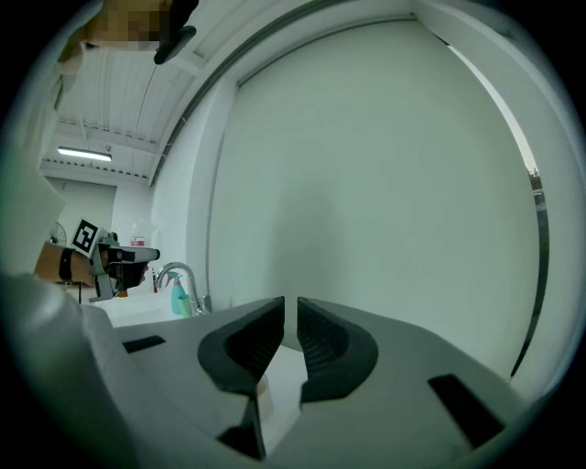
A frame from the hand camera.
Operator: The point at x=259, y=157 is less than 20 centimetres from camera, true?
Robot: no
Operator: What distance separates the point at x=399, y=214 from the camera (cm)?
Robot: Close to 30.9 centimetres.
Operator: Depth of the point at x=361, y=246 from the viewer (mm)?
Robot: Approximately 357 millimetres.
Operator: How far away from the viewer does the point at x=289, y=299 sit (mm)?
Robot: Depth: 458 millimetres.
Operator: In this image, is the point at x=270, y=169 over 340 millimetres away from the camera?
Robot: yes
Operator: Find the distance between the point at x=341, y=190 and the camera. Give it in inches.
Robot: Depth: 15.5 inches.
